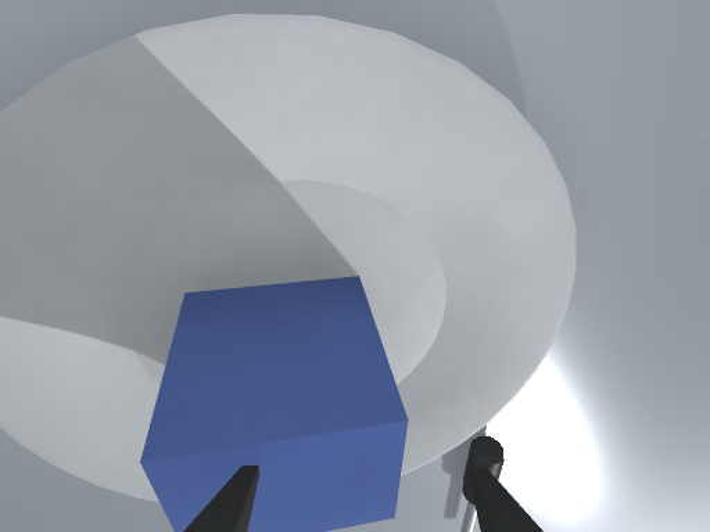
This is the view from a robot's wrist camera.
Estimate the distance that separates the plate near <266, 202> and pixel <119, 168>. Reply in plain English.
About 2.0 inches.
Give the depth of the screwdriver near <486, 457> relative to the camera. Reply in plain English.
Somewhere near 11.0 inches.
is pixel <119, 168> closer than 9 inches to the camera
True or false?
true
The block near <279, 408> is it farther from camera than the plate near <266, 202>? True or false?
false
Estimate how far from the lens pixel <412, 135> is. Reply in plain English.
5.9 inches, roughly.
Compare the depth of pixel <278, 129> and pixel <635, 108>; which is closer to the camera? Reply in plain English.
Pixel <278, 129> is nearer the lens.
